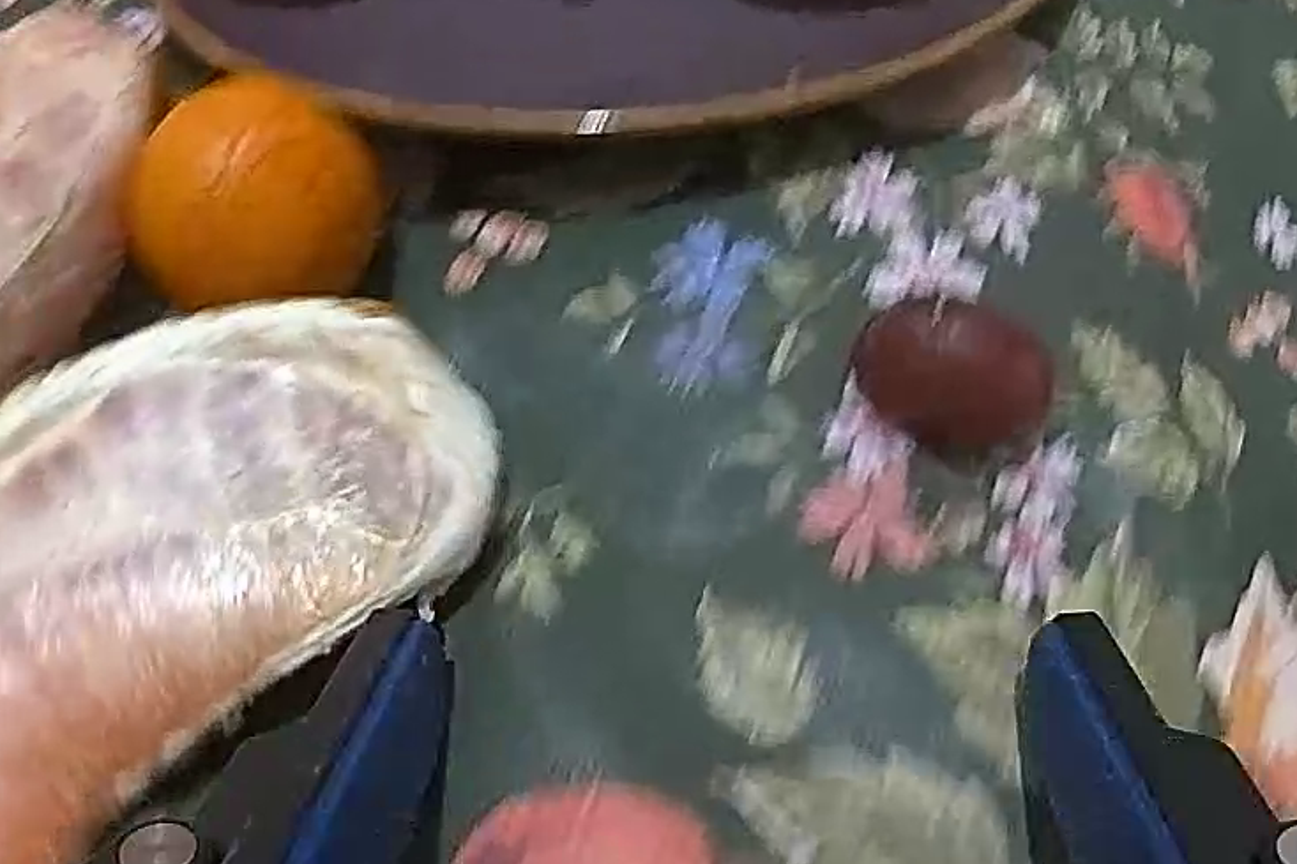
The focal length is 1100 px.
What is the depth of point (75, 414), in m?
0.11
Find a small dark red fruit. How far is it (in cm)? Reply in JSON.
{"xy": [951, 371], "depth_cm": 13.5}
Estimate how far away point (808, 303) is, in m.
0.15
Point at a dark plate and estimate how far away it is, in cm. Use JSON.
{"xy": [686, 22], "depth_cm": 18.3}
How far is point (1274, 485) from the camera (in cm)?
14.3
